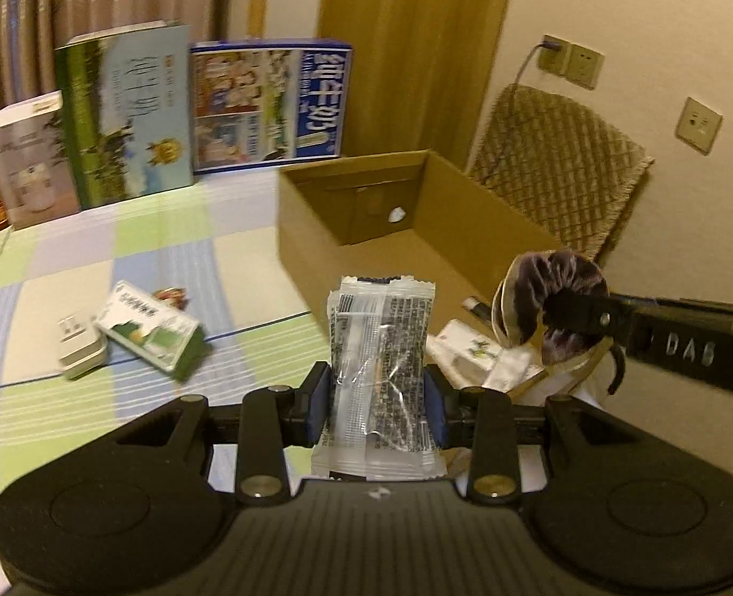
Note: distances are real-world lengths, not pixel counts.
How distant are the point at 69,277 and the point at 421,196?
49.1 centimetres

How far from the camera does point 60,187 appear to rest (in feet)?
1.510

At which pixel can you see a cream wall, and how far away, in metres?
[671,6], 0.432 metres

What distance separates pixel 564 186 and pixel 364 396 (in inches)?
31.14

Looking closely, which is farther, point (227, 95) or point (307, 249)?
point (227, 95)

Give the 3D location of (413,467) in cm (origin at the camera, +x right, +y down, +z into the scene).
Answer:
(1.6, 5.9, 12.9)

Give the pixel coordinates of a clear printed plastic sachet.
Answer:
[377, 363]

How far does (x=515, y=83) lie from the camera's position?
2.621 ft

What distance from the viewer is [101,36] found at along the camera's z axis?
359mm

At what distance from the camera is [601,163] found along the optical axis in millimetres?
660

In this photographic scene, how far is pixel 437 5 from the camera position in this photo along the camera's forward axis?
685mm

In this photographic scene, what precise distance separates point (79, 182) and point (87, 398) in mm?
361

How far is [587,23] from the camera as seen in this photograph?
0.608m

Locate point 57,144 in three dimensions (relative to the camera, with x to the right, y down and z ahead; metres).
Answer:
(-0.451, -0.212, 0.417)

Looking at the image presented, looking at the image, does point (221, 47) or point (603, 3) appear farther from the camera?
point (603, 3)

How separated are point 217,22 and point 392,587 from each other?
156.1cm

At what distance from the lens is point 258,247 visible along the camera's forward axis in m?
0.507

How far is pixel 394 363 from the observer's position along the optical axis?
0.142 metres

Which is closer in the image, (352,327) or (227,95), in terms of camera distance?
(352,327)

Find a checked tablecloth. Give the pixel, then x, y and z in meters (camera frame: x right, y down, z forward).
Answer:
(68, 268), at (-0.396, -0.033, 0.421)
